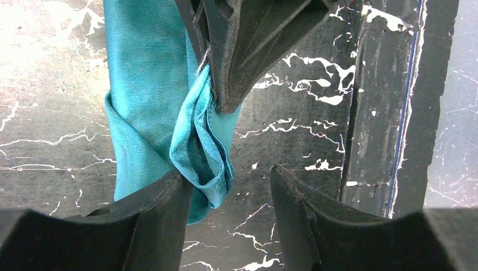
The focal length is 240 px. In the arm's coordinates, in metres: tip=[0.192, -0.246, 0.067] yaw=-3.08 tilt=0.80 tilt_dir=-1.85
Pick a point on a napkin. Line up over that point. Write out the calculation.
Napkin: pixel (141, 84)
Spot straight below the gripper: (209, 151)
Error right in the picture ≈ -0.051 m
Error up in the picture ≈ 0.051 m
Picture right, in the arm's axes = (cos(yaw), sin(yaw)) = (cos(-3.08), sin(-3.08)) = (-0.998, -0.062)
Picture up, in the arm's axes = (-sin(yaw), cos(yaw)) = (0.062, -0.998)
Move = error right · picture right + error up · picture up = -0.051 · (-0.998, -0.062) + 0.051 · (0.062, -0.998) = (0.054, -0.048) m
Target = tip + move = (0.192, -0.246) + (0.054, -0.048) = (0.246, -0.294) m
Length of the move = √(0.054² + (-0.048)²) = 0.072 m
Lined up before the move (within 0.02 m)? 0.072 ≥ 0.02, so no
